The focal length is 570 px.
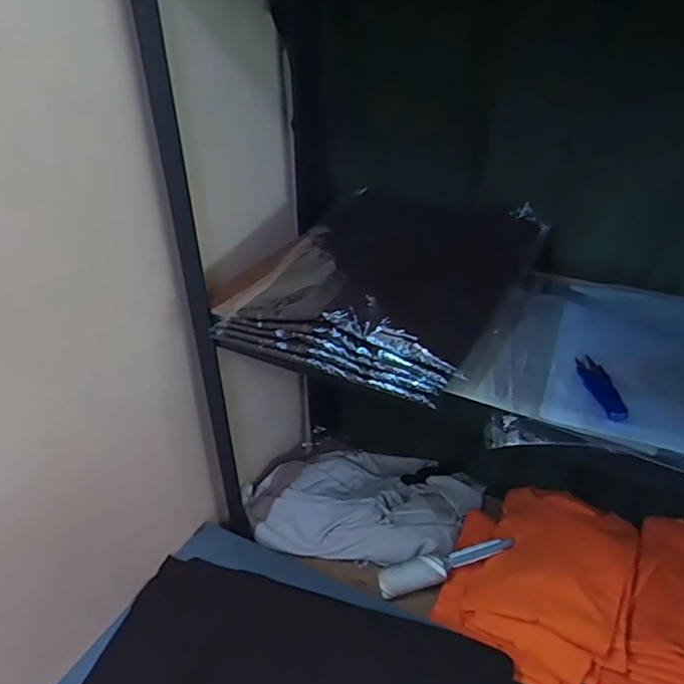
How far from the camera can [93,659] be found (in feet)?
2.469

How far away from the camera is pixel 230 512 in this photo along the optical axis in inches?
37.76

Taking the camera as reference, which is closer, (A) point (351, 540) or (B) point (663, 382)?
(B) point (663, 382)

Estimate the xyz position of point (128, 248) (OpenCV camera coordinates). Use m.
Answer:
(-0.253, -0.110, 0.688)

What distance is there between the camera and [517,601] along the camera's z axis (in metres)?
0.793

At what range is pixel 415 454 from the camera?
1168 mm

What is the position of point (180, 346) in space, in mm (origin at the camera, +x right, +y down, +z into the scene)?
(-223, 6, 797)

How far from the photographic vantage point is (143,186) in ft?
2.210

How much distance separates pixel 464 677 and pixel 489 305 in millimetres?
498

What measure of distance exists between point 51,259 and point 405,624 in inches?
25.29

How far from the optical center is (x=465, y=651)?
2.509ft

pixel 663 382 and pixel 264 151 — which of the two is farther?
pixel 264 151

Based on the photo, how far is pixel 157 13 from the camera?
1.873 feet

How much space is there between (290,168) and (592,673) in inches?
33.35

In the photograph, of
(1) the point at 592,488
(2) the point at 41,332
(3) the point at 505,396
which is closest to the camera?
(3) the point at 505,396

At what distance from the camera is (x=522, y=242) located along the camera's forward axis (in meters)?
0.773

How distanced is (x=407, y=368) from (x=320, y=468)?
598 millimetres

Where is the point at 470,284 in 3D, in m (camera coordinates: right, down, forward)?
(0.174, -0.077, 0.782)

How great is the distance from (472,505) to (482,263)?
19.78 inches

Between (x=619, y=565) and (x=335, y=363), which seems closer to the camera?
(x=335, y=363)

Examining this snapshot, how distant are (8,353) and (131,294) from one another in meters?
0.156

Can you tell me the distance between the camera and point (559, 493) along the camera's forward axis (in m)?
0.945

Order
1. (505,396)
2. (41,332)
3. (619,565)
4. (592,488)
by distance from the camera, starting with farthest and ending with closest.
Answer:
(592,488) → (619,565) → (41,332) → (505,396)
